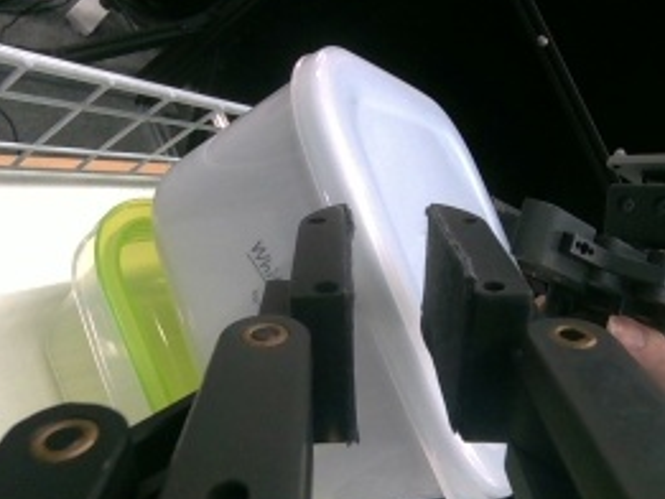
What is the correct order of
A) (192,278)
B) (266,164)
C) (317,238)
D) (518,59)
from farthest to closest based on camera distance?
(518,59)
(192,278)
(266,164)
(317,238)

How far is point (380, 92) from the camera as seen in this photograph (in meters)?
0.146

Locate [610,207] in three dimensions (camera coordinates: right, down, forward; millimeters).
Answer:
(148, -22, 290)

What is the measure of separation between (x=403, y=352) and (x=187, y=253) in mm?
64

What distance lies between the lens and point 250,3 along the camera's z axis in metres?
1.313

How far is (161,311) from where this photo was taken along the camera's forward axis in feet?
0.472

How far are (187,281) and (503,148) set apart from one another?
1.152 meters

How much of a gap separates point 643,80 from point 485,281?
1.208 m

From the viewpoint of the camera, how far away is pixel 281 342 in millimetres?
73

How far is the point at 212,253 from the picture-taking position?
13.4cm

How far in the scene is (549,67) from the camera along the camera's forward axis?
1126 millimetres

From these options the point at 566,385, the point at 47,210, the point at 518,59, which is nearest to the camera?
the point at 566,385

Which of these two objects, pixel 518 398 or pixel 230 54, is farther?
pixel 230 54

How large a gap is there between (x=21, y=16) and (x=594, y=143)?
1.329 meters

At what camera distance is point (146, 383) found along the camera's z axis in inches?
5.18

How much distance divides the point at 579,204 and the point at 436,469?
117.9cm

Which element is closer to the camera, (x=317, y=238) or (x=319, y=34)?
(x=317, y=238)

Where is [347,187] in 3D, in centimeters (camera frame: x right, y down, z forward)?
(0.3, -1.2, 10.5)

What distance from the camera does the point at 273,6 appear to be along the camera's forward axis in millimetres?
1351

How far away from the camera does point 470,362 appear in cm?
8.0

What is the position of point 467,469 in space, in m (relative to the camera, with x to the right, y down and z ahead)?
(0.025, 0.041, 0.100)

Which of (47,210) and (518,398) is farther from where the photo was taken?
(47,210)

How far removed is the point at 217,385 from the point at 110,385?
0.261 ft
